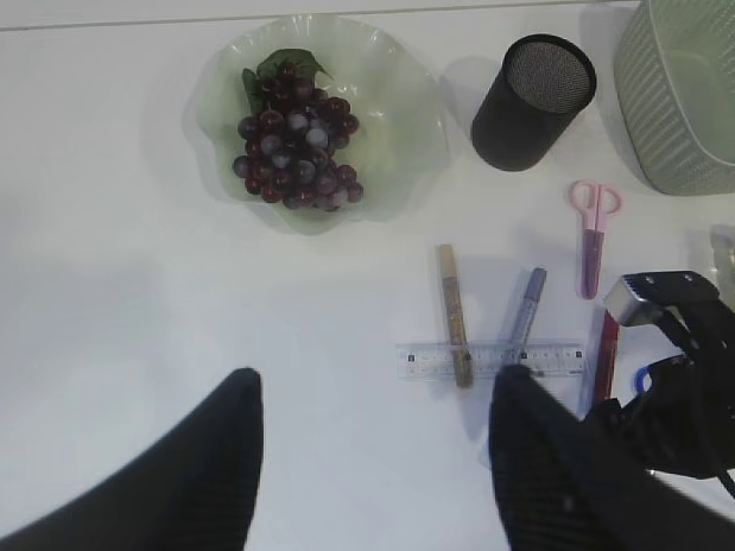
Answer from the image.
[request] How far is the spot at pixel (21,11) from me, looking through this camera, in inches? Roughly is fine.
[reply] Approximately 22 in.
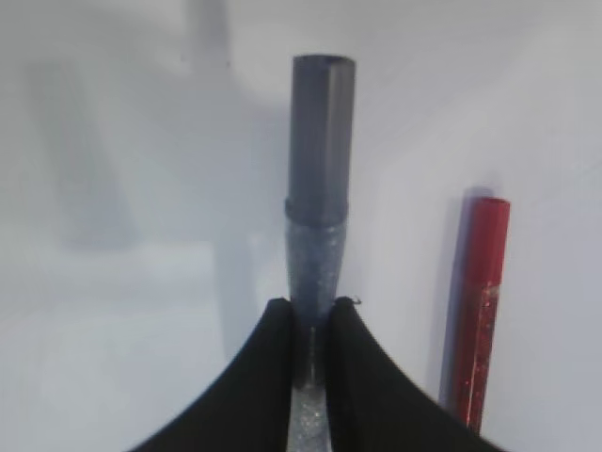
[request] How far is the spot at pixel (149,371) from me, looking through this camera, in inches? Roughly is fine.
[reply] Approximately 7 in.
